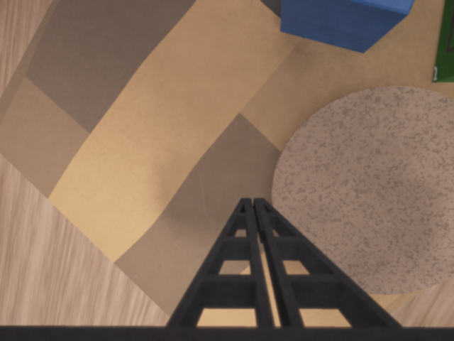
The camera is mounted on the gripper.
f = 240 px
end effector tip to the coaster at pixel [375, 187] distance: 6.0 cm.
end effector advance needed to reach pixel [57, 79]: 5.2 cm.
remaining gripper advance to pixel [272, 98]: 2.8 cm.
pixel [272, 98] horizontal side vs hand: Right.
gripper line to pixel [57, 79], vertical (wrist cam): 5.5 cm up.
